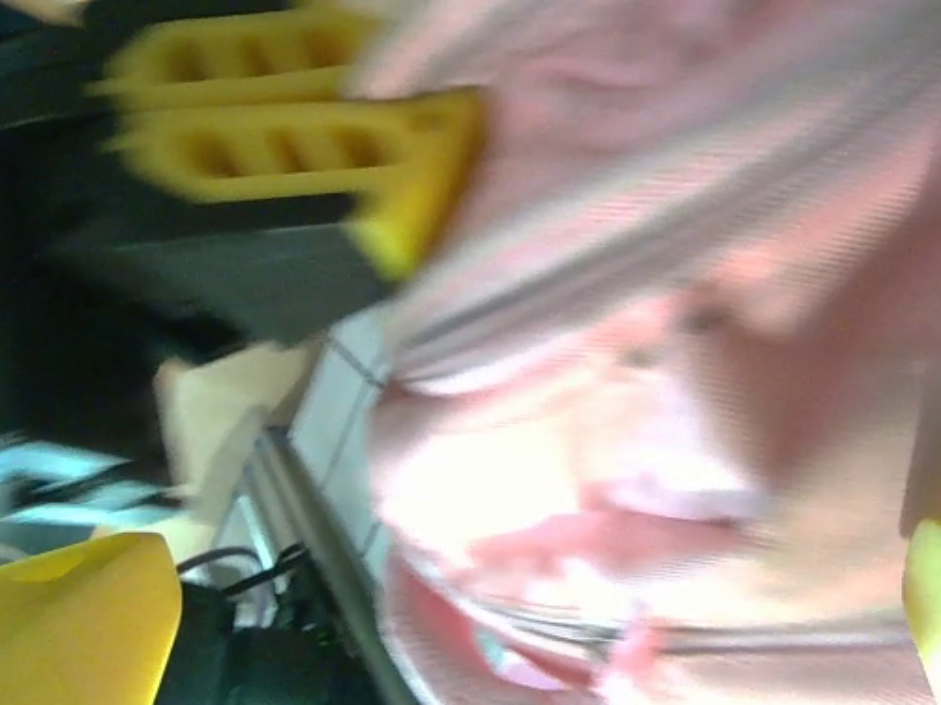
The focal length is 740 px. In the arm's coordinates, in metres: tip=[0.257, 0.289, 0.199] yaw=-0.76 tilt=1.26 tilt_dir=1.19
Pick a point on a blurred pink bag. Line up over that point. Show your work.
Blurred pink bag: at (707, 398)
Going straight down, the gripper lands at: (733, 609)
Gap right in the image ≈ 0.018 m (measured in the arm's xy plane; from this camera angle, the point appears left of the landing spot)
Gap up in the image ≈ 0.022 m
Image right, in the arm's axes = (cos(yaw), sin(yaw)) = (cos(-0.76), sin(-0.76)) = (0.725, -0.689)
Image up, in the arm's axes = (-sin(yaw), cos(yaw)) = (0.689, 0.725)
Move = gap right × image right + gap up × image up = 0.018 × (0.725, -0.689) + 0.022 × (0.689, 0.725) = (0.028, 0.004) m
Goal = tip + move = (0.257, 0.289) + (0.028, 0.004) = (0.285, 0.293) m
Distance to move = √(0.028² + 0.004²) = 0.028 m
Lined up already (within 0.02 m)? 0.028 ≥ 0.02, so no
